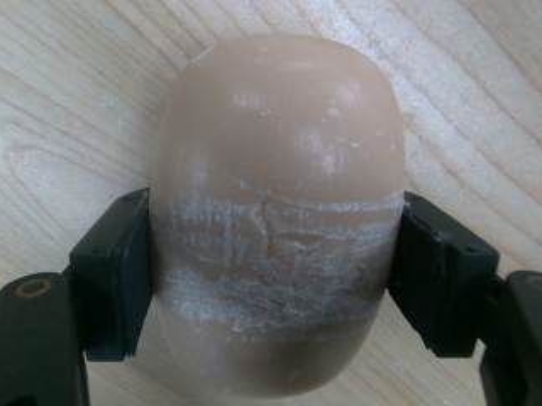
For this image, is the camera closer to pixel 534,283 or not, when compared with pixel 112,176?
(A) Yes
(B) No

A

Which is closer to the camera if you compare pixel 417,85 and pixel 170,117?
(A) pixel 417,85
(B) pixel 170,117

B

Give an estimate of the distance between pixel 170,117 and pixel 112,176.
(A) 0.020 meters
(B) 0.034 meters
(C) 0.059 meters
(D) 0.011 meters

B

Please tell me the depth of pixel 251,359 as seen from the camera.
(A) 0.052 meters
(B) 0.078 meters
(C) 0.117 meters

B

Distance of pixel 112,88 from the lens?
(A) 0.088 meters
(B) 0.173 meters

A

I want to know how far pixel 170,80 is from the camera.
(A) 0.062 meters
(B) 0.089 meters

B

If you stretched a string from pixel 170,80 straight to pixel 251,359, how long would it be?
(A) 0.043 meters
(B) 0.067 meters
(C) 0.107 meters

B

